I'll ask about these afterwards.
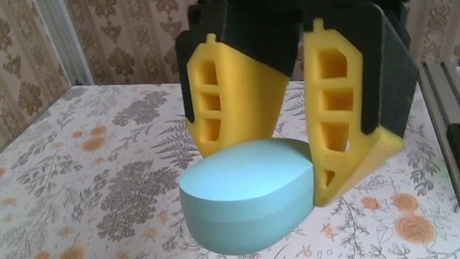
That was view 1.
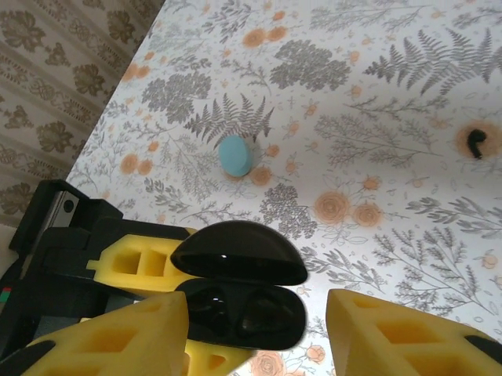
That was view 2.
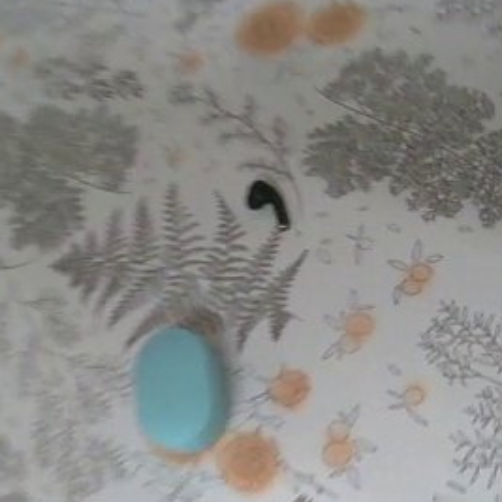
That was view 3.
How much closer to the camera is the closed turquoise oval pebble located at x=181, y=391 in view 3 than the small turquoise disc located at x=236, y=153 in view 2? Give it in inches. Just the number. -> 2.9
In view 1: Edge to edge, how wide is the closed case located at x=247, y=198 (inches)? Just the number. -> 1.8
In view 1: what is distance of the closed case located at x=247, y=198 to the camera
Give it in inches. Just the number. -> 4.5
